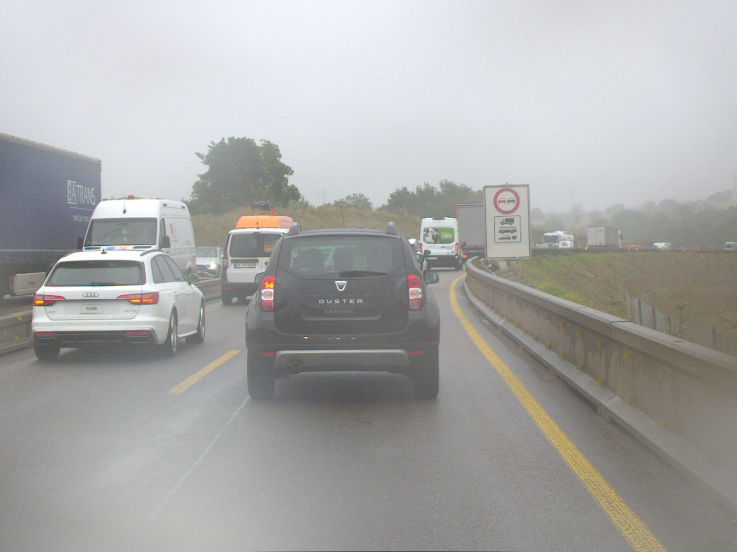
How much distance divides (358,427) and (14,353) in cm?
679

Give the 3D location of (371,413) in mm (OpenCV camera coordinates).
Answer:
(32, 1220, 14046)

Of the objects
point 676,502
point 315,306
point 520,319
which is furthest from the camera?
point 520,319

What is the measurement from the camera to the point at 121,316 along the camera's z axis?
19.4 meters

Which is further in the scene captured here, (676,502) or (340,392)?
(340,392)

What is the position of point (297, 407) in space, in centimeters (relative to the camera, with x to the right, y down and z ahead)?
(-63, 117, 1406)

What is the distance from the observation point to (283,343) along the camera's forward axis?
46.1ft

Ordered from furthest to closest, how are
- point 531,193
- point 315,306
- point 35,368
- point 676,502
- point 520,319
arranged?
point 531,193 → point 520,319 → point 35,368 → point 315,306 → point 676,502

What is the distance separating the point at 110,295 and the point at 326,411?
6202 mm

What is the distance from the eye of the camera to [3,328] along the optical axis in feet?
68.0

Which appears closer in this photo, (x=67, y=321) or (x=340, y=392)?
(x=340, y=392)

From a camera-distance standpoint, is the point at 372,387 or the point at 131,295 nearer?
the point at 372,387

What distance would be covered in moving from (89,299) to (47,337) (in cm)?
69

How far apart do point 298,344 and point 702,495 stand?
5561 millimetres

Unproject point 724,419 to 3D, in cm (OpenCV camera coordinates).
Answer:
(204, 82, 902)

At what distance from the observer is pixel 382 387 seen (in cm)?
1403

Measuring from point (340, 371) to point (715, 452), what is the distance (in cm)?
547

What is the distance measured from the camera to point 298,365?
1408 centimetres

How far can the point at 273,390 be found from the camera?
1406cm

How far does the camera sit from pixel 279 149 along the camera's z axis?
45.8 feet

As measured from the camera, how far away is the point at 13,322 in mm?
20894

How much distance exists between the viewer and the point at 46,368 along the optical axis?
63.2ft

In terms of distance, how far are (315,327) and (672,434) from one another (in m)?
4.44
